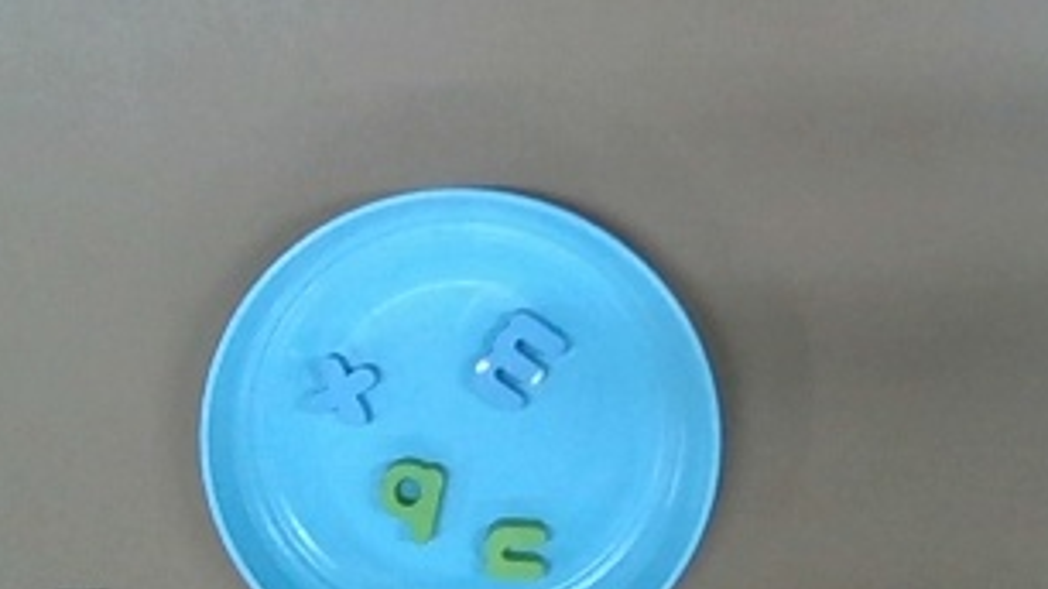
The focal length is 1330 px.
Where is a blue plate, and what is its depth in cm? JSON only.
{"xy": [460, 433], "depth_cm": 53.1}
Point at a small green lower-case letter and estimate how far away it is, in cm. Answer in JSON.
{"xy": [515, 542], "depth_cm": 53.2}
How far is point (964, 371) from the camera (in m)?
0.54
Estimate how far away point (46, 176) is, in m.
0.52
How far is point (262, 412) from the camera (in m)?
0.52
